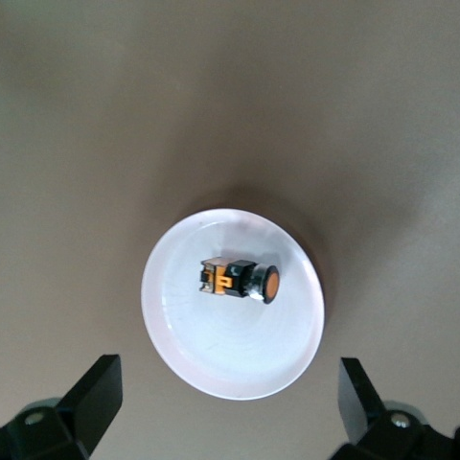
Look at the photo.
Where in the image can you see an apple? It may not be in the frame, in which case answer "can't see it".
can't see it
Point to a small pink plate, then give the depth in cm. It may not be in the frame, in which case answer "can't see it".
column 175, row 330, 38.7 cm
